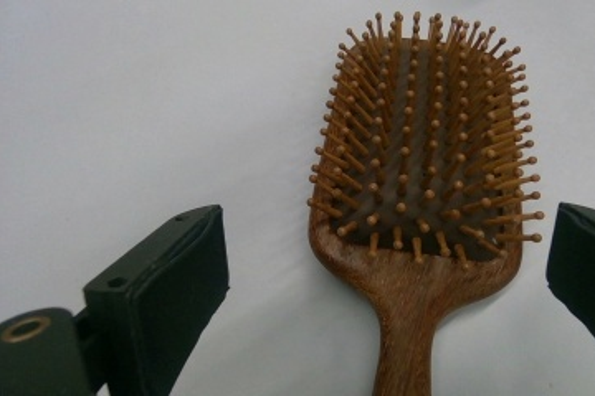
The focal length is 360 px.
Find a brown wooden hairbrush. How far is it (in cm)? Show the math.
Location: (417, 218)
Edges: (309, 204), (521, 204)
Span in the image = 521 - 309 = 212 px
Real span: about 7.1 cm
Depth = focal length * real span / span in the image = 360 * 7.1 / 212 = 12.1 cm
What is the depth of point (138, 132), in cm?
17.5
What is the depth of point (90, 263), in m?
0.145
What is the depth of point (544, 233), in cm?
15.2
